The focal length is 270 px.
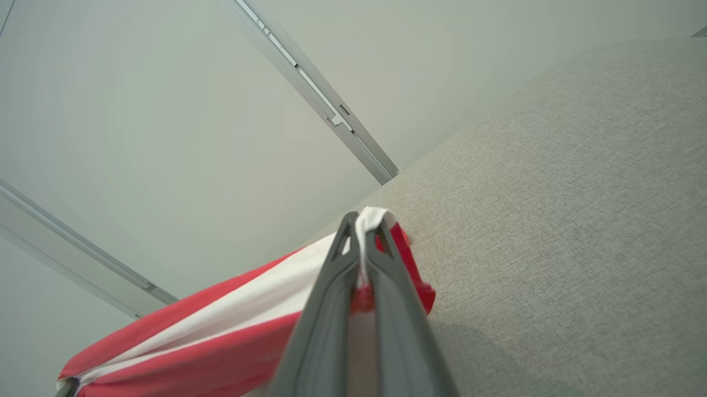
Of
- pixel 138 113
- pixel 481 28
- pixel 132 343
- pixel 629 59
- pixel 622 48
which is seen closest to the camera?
pixel 132 343

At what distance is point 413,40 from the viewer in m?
0.664

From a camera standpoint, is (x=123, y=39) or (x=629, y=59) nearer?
(x=629, y=59)

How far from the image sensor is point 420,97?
72.9cm

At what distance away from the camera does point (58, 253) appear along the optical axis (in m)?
0.886

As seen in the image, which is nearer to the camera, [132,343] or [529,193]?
[132,343]

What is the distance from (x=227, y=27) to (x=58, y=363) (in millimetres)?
1063

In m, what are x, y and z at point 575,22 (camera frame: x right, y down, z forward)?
(0.529, -0.420, 0.626)

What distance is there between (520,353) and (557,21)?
78.5cm

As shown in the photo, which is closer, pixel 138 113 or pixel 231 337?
pixel 231 337

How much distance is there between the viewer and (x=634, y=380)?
0.133 m

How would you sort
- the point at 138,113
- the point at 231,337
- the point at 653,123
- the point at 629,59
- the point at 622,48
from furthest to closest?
the point at 138,113
the point at 622,48
the point at 629,59
the point at 653,123
the point at 231,337

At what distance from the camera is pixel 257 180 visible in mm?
848

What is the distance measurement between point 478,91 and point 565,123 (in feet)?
1.565

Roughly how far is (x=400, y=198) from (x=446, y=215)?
0.114 meters

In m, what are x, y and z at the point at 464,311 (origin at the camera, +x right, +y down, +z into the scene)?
(0.090, 0.092, 0.220)

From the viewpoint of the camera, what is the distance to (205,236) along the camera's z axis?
37.51 inches

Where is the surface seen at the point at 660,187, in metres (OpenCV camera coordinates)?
(0.214, -0.008, 0.181)

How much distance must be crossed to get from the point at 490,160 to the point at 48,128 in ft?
3.864

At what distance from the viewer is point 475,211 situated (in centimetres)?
28.7

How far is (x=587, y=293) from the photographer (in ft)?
0.564

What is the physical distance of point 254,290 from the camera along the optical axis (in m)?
0.116

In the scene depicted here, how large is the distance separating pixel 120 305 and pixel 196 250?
1.094ft
